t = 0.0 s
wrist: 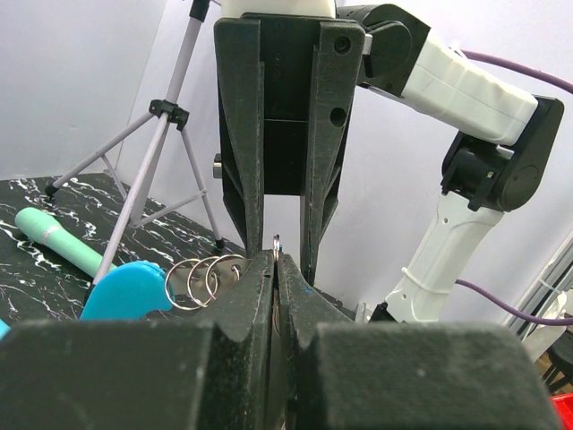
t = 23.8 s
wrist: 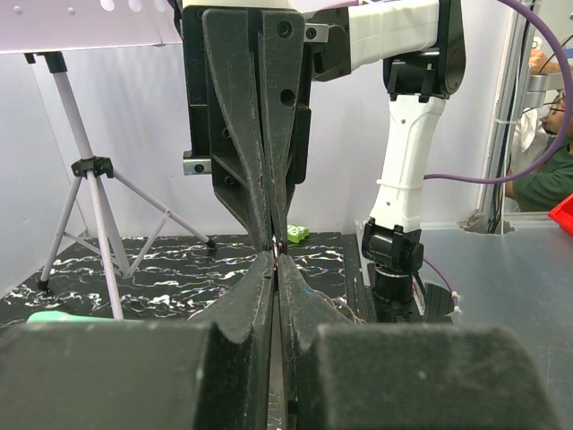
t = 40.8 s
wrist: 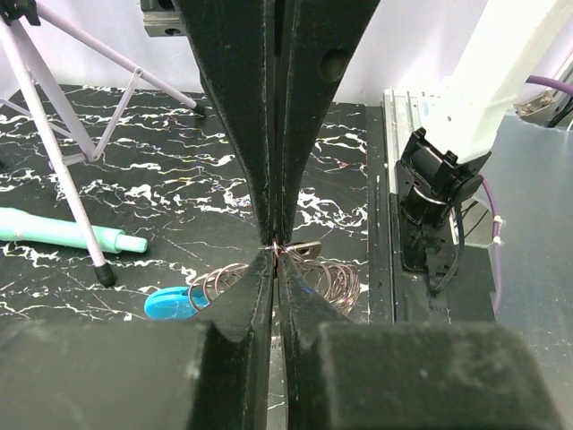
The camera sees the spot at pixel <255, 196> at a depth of 12.5 cm.
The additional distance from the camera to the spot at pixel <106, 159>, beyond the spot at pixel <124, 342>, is 55.4 cm.
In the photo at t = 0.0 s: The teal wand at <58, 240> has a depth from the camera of 53.0 cm.
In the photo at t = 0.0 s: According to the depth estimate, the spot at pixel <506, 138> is 37.7 cm from the camera.
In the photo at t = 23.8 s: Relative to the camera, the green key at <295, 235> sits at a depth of 81.8 cm.
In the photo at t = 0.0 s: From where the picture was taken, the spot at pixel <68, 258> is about 52.5 cm away.
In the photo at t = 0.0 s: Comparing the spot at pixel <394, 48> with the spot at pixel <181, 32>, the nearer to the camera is the spot at pixel <394, 48>.
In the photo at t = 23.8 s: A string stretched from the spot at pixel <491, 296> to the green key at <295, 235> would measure 40.5 cm.
